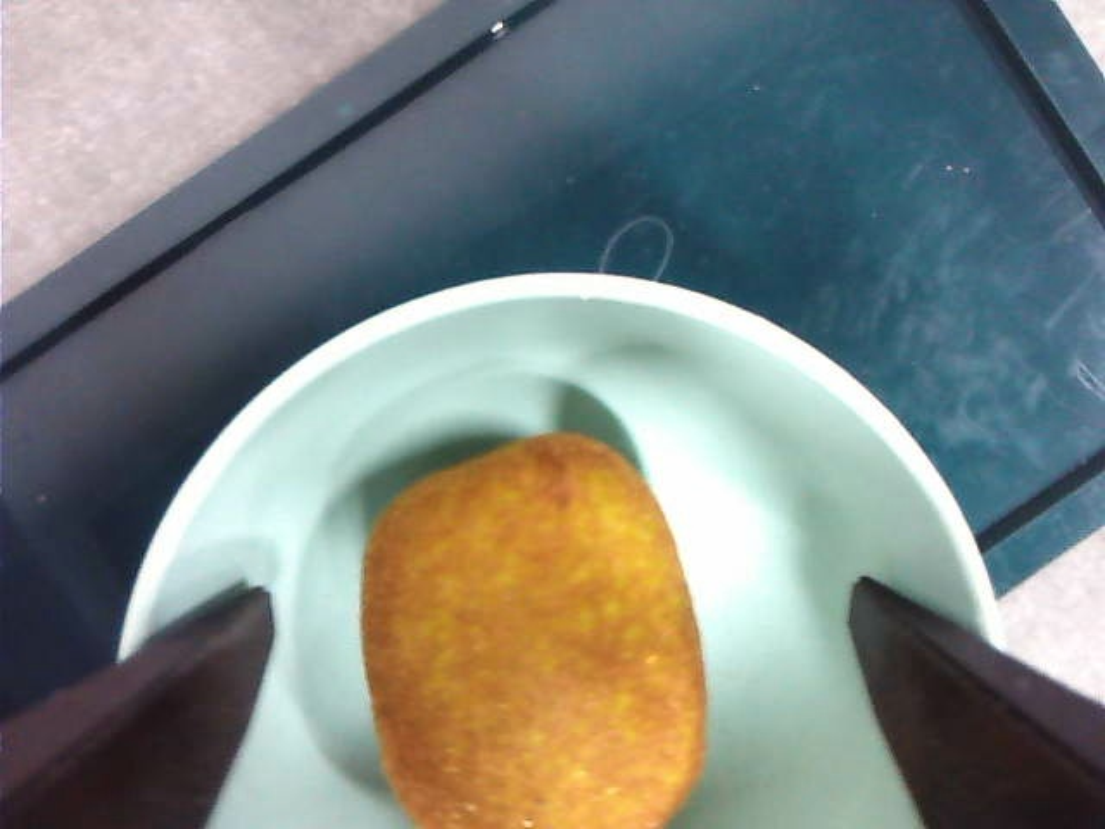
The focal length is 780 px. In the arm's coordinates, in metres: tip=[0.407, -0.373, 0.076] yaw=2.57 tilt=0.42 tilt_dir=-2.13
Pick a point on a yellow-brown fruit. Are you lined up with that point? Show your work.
Yellow-brown fruit: pixel (532, 631)
Going straight down, the gripper lands at: (572, 603)
Error right in the image: about -0.006 m
Error up in the image: about -0.003 m
Image right, in the arm's axes = (cos(yaw), sin(yaw)) = (cos(2.57), sin(2.57)) = (-0.841, 0.541)
Image up, in the arm's axes = (-sin(yaw), cos(yaw)) = (-0.541, -0.841)
Move = error right * image right + error up * image up = -0.006 * (-0.841, 0.541) + (-0.003) * (-0.541, -0.841) = (0.007, -0.001) m
New position = tip + move = (0.407, -0.373) + (0.007, -0.001) = (0.414, -0.374) m
Length of the move = sqrt(0.007^2 + (-0.001)^2) = 0.007 m
Lined up (within 0.02 m)? 0.007 < 0.02, so yes
